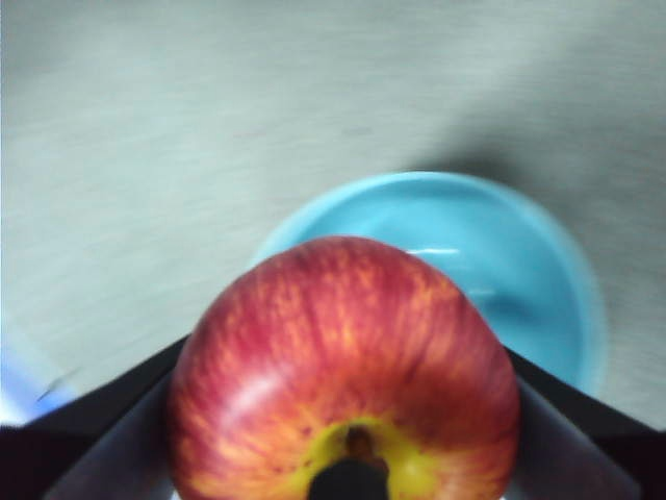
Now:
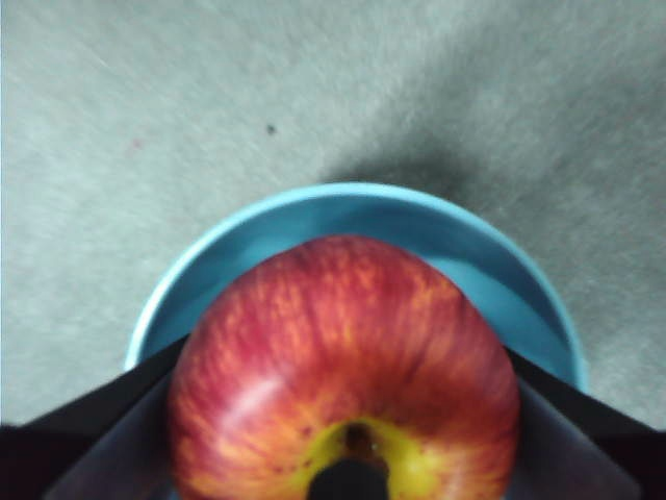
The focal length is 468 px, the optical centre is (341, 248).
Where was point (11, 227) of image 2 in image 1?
[126, 197]
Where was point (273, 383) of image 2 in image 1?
moved
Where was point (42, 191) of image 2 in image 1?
[154, 169]
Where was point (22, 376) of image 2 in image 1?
[118, 321]
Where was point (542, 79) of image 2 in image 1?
[570, 109]
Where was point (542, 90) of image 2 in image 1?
[570, 117]
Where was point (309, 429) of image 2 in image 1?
moved
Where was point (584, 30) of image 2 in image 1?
[607, 72]
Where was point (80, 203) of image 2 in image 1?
[185, 182]
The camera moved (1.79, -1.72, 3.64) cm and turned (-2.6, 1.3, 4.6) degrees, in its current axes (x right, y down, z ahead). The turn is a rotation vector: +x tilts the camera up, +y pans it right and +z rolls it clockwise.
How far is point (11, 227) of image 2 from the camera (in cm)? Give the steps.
In image 1: (126, 197)
Lens distortion: small
Without the rotation = (126, 197) rotated by (2.6, -1.3, -4.6) degrees = (108, 193)
Disparity in x = 108 - 11 = 97 px
Pixels from centre = 108 - 341 = -233 px
Depth = (focal length * move right - pixels from centre * move ahead) / disparity = (468 * 1.79 - (-233) * 3.64) / 97 = (837.72 - (-848.12)) / 97 = 1685.84 / 97 = 17.4 cm
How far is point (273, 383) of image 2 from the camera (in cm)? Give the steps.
In image 1: it moved, so can't triangulate
Depth: about 7.5 cm
